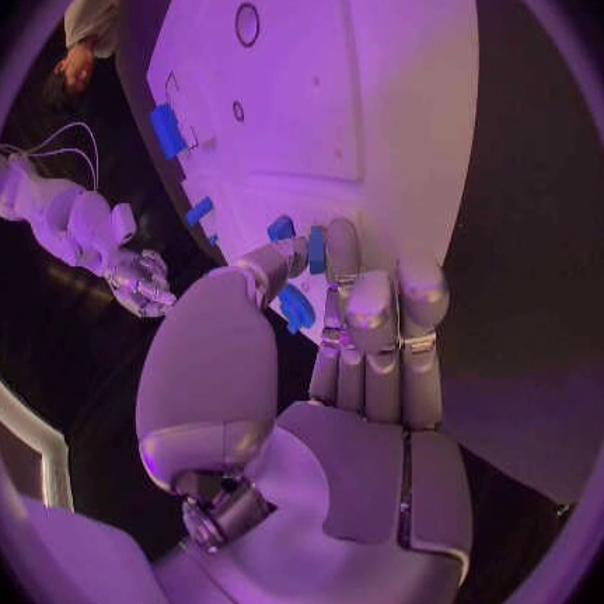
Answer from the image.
Looking at this photo, what's the depth of pixel <252, 173>?
A: 0.148 metres B: 0.099 metres C: 0.066 metres D: 0.222 metres
-> A
Which is the more distant of pixel <379, 90> and pixel <230, 101>?
A: pixel <230, 101> B: pixel <379, 90>
-> A
Report the depth value at pixel <240, 198>.
A: 0.092 metres B: 0.187 metres C: 0.382 metres
-> B
Guess how far pixel <346, 115> is from the lens.
A: 0.160 metres B: 0.337 metres C: 0.076 metres
-> C
Which is the far one, pixel <230, 153> or pixel <331, 117>?
A: pixel <230, 153> B: pixel <331, 117>
-> A
